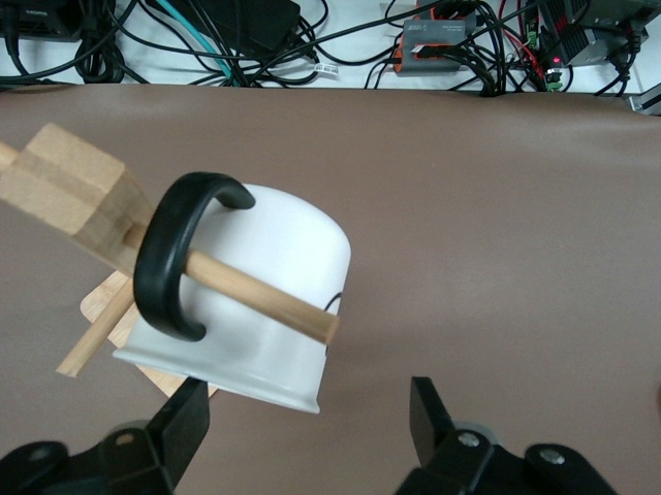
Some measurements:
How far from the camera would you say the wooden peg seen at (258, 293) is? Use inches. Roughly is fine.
5 inches from the camera.
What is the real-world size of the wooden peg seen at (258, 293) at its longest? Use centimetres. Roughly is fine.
It comes to about 5 centimetres.
